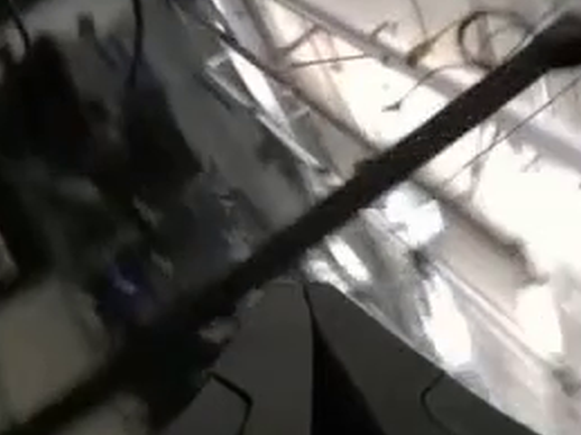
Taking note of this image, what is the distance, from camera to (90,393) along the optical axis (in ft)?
2.60

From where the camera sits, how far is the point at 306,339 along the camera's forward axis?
0.278 ft

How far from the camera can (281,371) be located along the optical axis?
2.99 inches

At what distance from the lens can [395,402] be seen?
70 millimetres

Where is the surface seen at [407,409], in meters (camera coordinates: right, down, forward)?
(0.011, 0.018, 0.069)

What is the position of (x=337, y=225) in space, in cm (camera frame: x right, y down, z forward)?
(5.1, 0.8, 82.2)

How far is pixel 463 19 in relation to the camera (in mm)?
3556

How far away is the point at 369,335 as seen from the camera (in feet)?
0.28

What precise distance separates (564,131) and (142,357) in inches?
117.56

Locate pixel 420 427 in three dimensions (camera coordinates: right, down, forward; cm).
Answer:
(1.1, 1.8, 6.5)

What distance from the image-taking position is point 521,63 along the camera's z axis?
83.4cm

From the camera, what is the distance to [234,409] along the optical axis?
2.66 inches

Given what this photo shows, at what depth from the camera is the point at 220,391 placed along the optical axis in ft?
0.23
